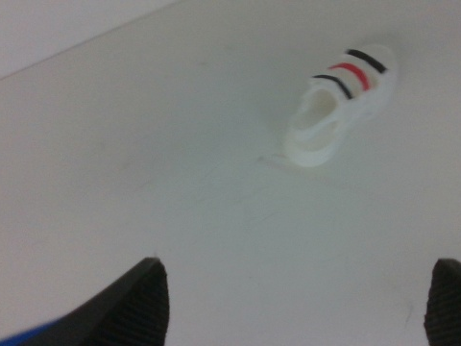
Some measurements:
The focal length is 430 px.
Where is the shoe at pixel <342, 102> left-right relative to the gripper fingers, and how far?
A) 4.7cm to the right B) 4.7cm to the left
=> A
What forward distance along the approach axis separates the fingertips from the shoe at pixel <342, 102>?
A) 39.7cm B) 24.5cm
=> B
